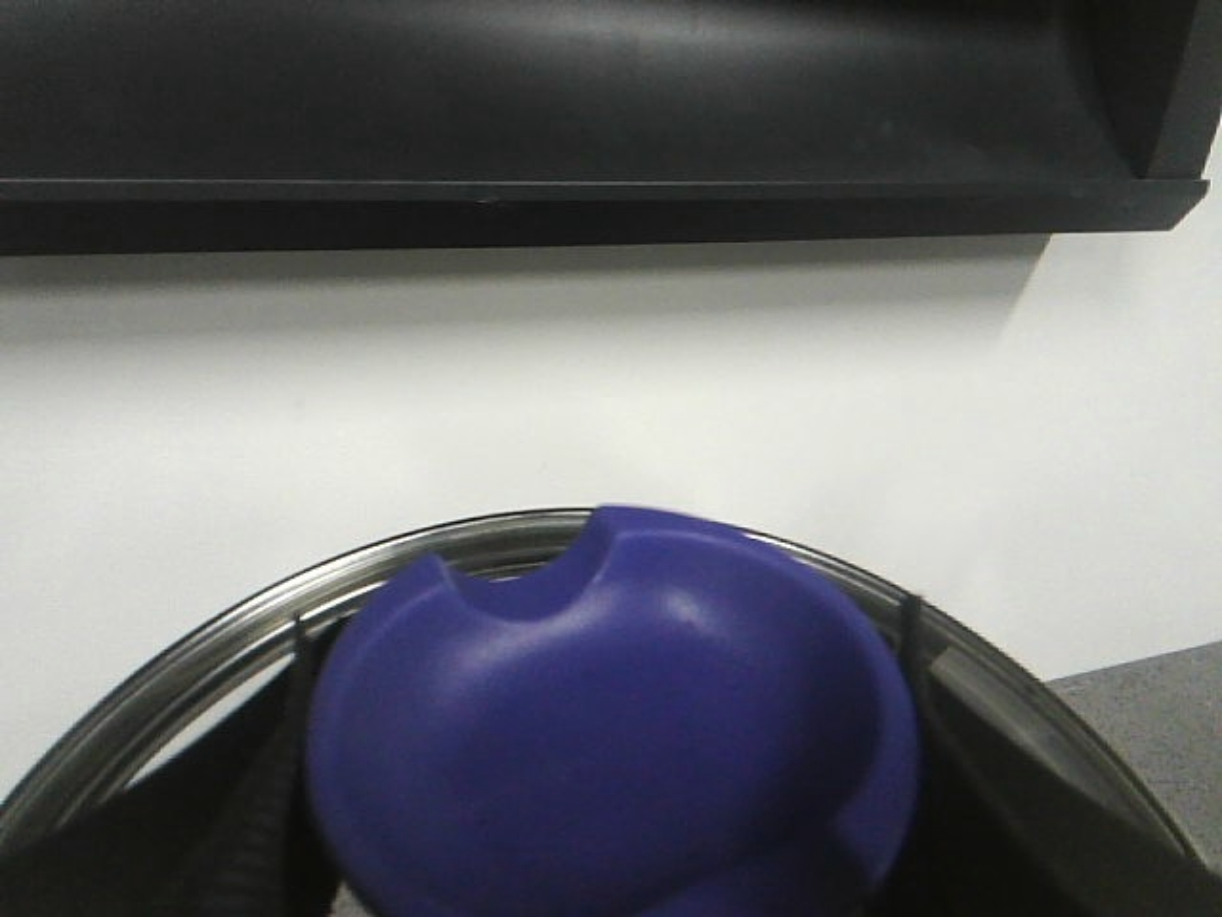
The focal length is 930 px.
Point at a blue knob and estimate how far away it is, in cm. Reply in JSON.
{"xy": [659, 725], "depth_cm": 8.9}
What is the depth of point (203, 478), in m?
0.377
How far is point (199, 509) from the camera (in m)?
0.381
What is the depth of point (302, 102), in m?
0.301
